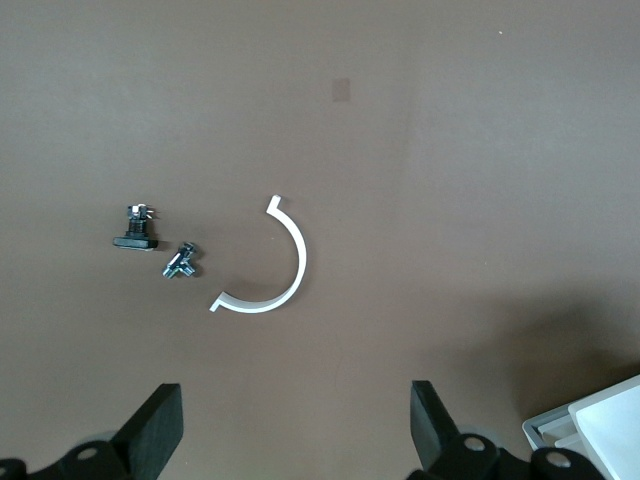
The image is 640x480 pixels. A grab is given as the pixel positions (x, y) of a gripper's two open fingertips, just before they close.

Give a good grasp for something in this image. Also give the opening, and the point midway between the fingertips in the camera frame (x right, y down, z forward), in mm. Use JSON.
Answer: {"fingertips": [[122, 225], [165, 239]], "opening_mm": 66, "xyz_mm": [-259, -17, 559]}

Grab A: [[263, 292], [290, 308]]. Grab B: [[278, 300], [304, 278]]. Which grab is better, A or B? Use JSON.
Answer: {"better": "A", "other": "too_narrow"}

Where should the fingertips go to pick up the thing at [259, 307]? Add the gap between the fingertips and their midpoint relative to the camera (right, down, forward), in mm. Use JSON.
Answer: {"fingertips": [[284, 282], [302, 292]], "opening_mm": 32, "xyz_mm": [-43, 63, 569]}

